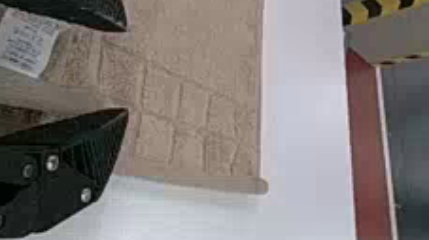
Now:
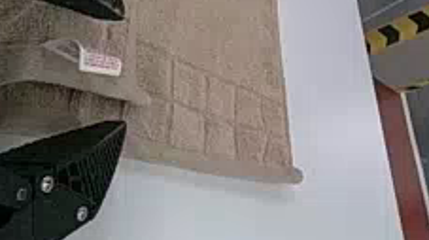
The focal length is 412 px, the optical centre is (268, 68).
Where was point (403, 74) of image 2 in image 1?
[380, 49]
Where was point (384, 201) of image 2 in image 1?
[339, 158]
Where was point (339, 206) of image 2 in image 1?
[292, 157]
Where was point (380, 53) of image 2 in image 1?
[361, 24]
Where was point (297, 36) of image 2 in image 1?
out of view
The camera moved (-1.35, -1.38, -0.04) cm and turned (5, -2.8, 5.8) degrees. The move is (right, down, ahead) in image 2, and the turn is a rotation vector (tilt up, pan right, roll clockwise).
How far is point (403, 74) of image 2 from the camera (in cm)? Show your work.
Same point in image 1: (380, 49)
Lens distortion: small
Corrected for the turn = (380, 49) rotated by (-5, 2.8, -5.8) degrees = (401, 73)
Shift in x = 401 - 403 = -2 px, too small to triangulate
Depth ≈ 278.4 cm
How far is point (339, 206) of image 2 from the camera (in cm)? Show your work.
Same point in image 1: (292, 157)
Lens distortion: small
Corrected for the turn = (292, 157) rotated by (-5, 2.8, -5.8) degrees = (324, 192)
Shift in x = 324 - 339 = -15 px
Pixels from centre = 324 - 268 = 56 px
Depth = (focal length × move right - pixels from centre × move ahead) / shift = (412 × (-1.35) - 56 × (-0.04)) / (-15) = (-556.2 - (-2.24)) / (-15) = -553.96 / (-15) = 36.9 cm
